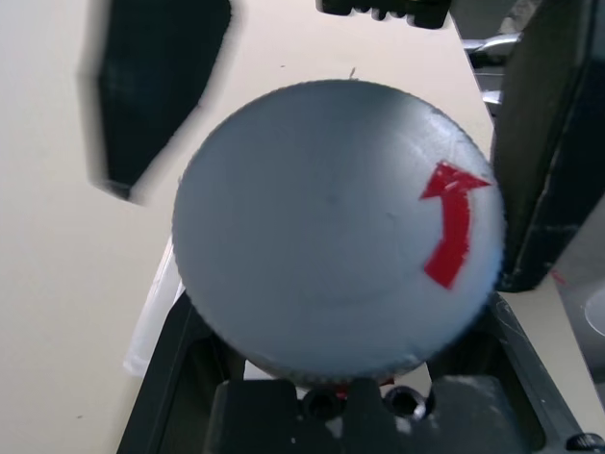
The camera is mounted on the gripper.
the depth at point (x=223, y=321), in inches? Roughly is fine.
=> 3
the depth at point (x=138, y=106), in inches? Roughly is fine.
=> 3
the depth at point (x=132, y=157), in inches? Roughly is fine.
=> 4
